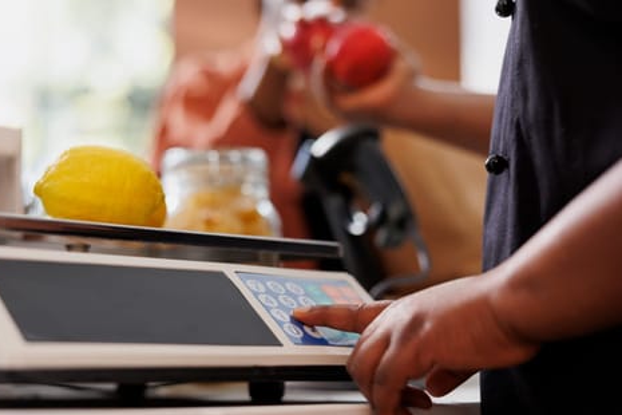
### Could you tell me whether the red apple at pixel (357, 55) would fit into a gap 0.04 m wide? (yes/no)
No

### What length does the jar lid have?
Approx. 0.10 m

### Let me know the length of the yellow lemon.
Approx. 0.08 m

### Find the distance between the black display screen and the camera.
Approx. 0.87 m

